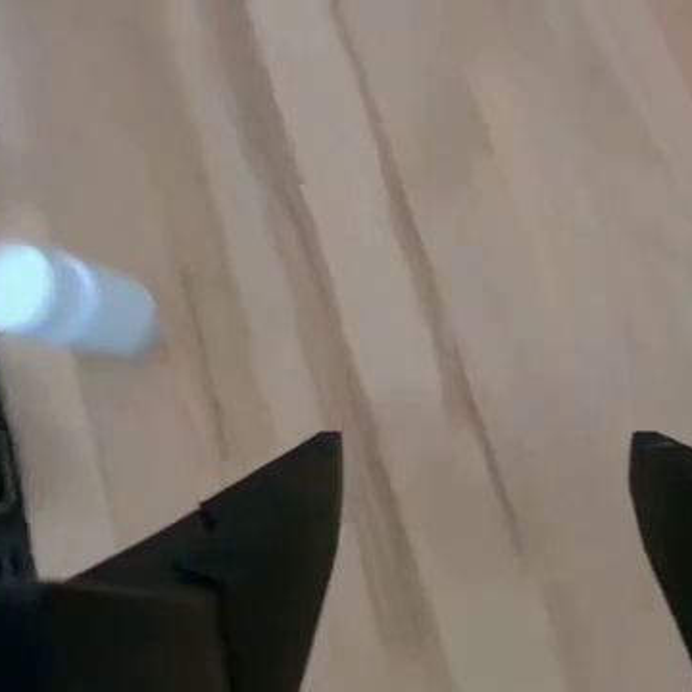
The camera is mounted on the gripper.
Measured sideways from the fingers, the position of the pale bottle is 16.0 cm to the left.
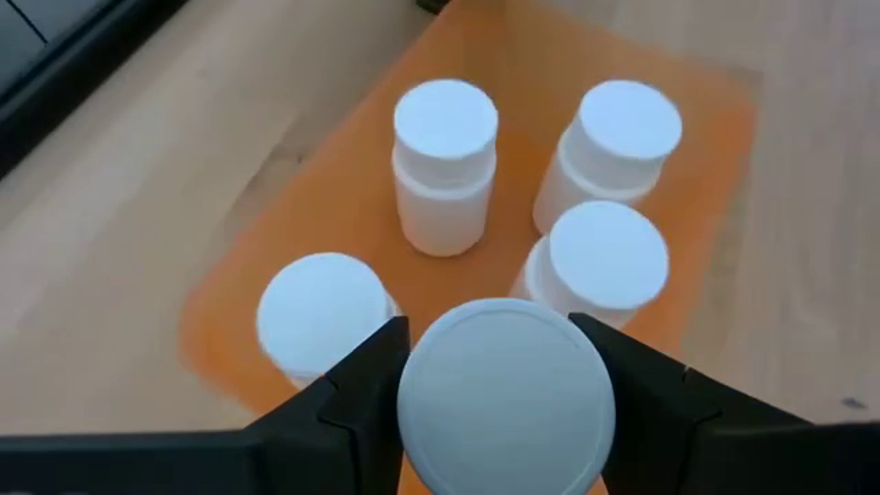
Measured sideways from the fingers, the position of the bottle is 4.3 cm to the left.
